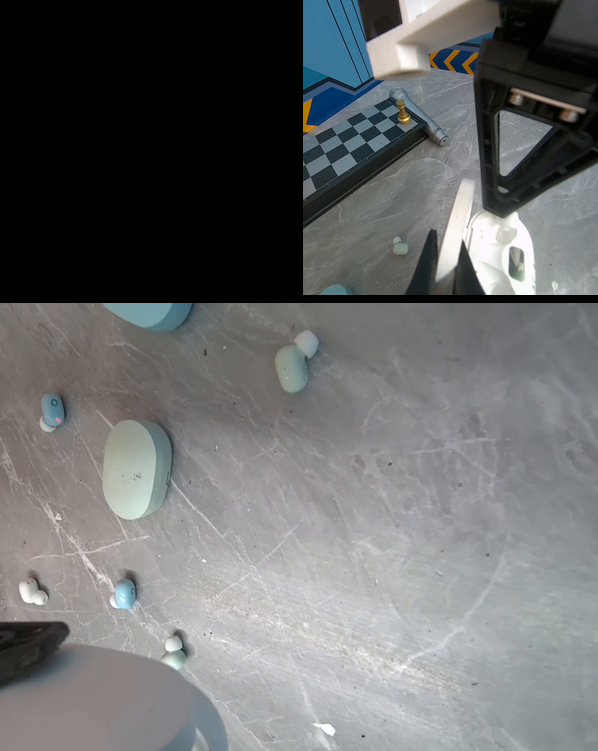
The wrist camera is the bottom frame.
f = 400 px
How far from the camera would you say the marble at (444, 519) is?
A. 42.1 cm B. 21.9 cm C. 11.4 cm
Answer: B
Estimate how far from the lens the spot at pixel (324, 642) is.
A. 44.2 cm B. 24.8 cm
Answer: B
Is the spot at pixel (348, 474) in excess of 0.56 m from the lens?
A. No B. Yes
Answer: A
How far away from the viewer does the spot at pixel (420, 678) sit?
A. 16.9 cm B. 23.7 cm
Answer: B
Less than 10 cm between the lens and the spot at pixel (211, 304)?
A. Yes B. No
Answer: B
